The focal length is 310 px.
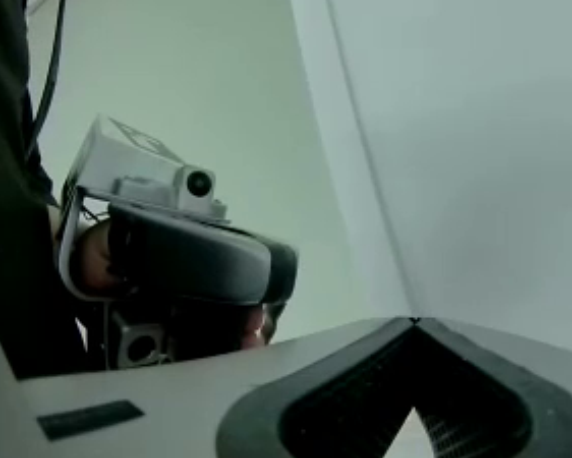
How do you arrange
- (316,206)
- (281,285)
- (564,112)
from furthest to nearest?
(316,206)
(564,112)
(281,285)

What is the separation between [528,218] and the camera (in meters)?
0.566

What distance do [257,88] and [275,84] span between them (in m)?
0.060

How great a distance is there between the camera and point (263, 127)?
87.7cm

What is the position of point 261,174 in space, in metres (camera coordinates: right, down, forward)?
(-0.073, -0.155, 0.912)

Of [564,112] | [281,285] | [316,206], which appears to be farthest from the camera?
[316,206]

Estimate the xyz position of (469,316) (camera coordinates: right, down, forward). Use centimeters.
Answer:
(44.8, 24.8, 69.7)

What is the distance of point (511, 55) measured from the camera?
487 millimetres

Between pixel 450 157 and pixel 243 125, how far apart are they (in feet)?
1.958

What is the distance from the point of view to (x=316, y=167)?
82.9 cm

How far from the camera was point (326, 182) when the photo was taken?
82.5cm

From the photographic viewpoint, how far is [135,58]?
3.520 ft

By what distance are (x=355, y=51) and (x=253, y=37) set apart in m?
0.344

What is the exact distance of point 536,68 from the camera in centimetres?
46.6

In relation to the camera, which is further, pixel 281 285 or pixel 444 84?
pixel 444 84

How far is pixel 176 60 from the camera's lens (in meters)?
0.984

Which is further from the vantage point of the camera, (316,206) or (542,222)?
(316,206)

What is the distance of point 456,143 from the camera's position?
60.3cm

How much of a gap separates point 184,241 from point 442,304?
2.492 ft

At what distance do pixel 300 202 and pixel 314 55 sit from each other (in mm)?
394

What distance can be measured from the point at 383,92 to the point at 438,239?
38.6 centimetres

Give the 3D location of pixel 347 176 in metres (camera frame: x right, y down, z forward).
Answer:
(0.144, -0.128, 0.743)

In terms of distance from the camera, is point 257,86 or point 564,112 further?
point 257,86
